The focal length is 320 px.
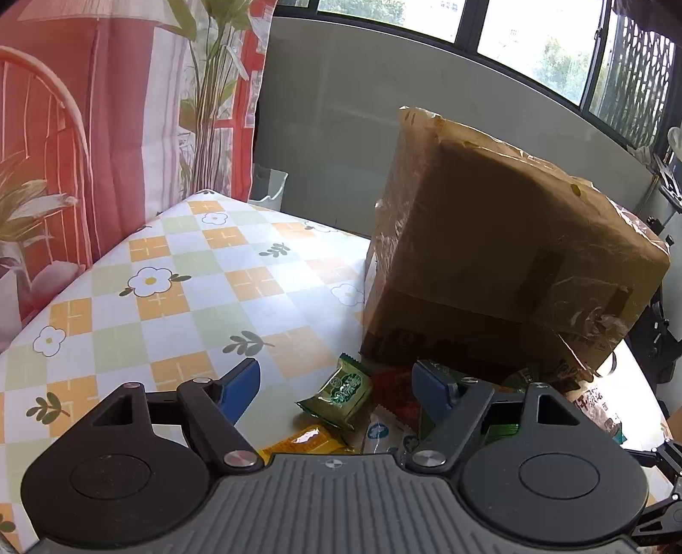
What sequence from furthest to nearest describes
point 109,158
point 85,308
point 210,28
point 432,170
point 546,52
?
point 546,52 > point 210,28 > point 109,158 > point 85,308 > point 432,170

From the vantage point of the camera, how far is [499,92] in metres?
1.13

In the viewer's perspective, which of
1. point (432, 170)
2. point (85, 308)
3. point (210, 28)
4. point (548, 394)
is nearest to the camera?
point (548, 394)

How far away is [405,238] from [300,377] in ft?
0.49

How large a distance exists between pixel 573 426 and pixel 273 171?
116.5cm

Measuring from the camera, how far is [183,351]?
10.37 inches

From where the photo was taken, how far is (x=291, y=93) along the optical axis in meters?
1.23

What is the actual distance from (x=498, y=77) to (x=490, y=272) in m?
1.37

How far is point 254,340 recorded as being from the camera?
296 mm

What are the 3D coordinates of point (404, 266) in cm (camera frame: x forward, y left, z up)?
(24.2, -4.9, 0.8)

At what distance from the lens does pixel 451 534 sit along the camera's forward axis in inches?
1.47

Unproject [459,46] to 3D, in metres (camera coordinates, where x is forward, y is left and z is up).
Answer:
(1.147, -0.564, 1.091)

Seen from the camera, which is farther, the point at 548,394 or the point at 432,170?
the point at 432,170

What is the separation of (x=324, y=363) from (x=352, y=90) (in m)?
1.28

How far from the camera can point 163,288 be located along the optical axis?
0.32 metres

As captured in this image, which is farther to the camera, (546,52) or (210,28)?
(546,52)

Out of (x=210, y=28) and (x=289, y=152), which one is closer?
(x=210, y=28)

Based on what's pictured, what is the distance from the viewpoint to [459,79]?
1133 millimetres

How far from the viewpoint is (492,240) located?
0.22 metres

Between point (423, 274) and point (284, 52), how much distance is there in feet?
4.43

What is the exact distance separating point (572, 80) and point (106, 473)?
1997 mm

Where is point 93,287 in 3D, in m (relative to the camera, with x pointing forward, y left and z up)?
(0.289, 0.284, -0.009)

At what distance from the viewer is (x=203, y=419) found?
7.1 centimetres
